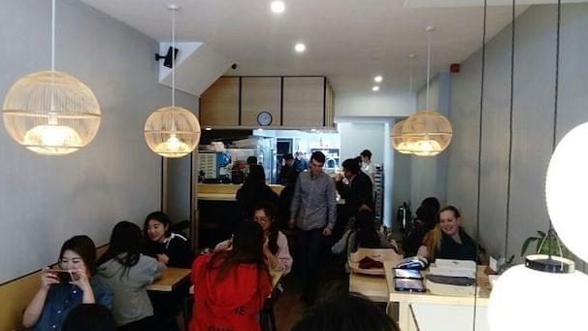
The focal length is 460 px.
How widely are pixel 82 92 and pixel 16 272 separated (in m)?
1.17

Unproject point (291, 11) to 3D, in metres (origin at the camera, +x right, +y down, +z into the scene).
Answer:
(-0.02, -1.02, 3.05)

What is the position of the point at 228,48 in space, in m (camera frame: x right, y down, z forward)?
(-0.60, -1.07, 4.20)

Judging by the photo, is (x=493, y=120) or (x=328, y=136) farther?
(x=328, y=136)

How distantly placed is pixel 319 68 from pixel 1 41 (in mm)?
3357

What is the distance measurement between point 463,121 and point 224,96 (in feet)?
9.14

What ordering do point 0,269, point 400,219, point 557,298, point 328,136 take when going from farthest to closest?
point 328,136 > point 400,219 > point 0,269 > point 557,298

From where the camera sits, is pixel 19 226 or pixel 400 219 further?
pixel 400 219

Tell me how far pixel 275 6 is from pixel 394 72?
2847 millimetres

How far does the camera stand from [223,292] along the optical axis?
7.77 ft

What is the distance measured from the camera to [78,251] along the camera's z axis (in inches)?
94.9

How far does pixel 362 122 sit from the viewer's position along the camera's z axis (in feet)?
35.8

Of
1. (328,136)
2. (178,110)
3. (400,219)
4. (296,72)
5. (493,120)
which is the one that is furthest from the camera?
(328,136)

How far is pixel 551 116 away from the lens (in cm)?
262

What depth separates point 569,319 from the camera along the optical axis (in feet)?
2.84

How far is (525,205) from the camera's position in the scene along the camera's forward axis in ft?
9.55

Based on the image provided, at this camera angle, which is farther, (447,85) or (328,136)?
(328,136)

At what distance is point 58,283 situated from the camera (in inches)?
92.9

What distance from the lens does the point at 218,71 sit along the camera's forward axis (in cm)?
479

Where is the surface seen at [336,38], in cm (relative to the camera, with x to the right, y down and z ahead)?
(35, -104, 378)

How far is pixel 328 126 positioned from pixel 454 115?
1.45 metres

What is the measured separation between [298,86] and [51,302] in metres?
3.86

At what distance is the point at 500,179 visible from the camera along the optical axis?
3479 mm
